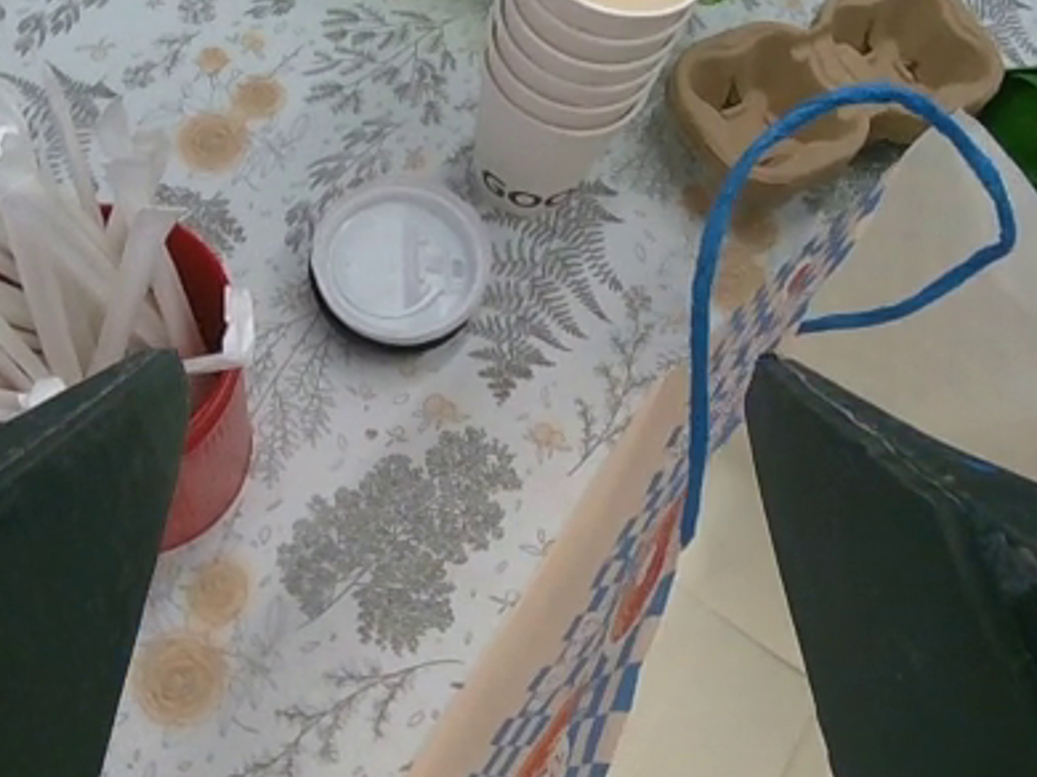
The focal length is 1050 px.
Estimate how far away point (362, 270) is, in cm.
54.8
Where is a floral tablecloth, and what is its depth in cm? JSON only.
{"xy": [365, 536], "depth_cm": 51.6}
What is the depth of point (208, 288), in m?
0.418
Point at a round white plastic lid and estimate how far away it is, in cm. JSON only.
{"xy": [402, 264], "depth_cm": 55.3}
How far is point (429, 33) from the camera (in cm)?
66.5
